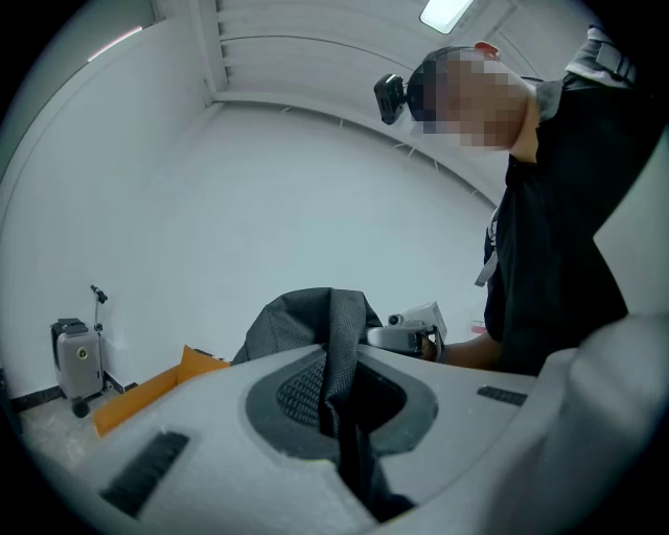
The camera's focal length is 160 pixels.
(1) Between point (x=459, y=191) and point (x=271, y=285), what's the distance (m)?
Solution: 2.066m
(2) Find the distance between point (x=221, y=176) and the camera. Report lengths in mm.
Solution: 888mm
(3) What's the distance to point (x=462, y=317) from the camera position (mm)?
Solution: 1121mm
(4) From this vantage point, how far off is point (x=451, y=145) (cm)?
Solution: 115.0cm
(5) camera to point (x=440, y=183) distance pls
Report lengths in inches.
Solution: 52.7in
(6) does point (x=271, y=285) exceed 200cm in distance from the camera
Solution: nope
